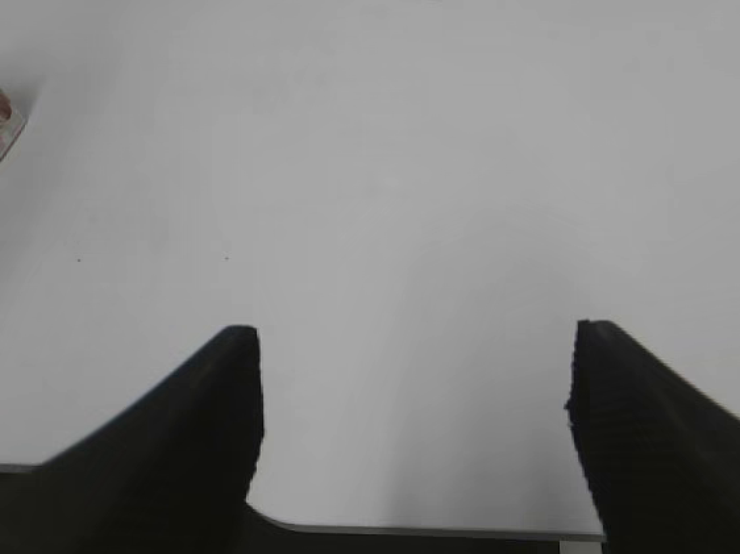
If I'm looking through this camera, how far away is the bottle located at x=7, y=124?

The estimated depth of the bottle located at x=7, y=124 from the camera is 45.0 centimetres.

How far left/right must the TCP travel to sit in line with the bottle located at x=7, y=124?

Relative to the jaws, the side-to-side position of the bottle located at x=7, y=124 is 27.7 centimetres to the left.

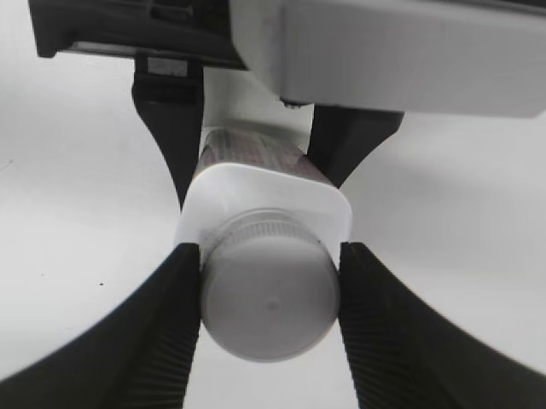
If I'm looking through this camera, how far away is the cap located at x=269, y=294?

The estimated depth of the cap located at x=269, y=294 from the camera is 10.7 centimetres.

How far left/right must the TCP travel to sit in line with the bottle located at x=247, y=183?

Relative to the jaws, the side-to-side position of the bottle located at x=247, y=183 is 0.7 centimetres to the left.

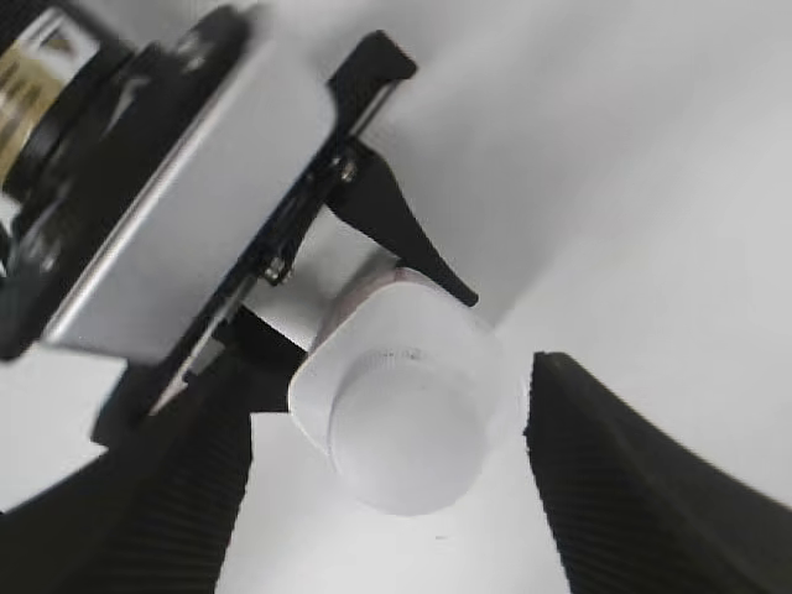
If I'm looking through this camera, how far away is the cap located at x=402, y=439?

The estimated depth of the cap located at x=402, y=439 from the camera is 13.9 centimetres.

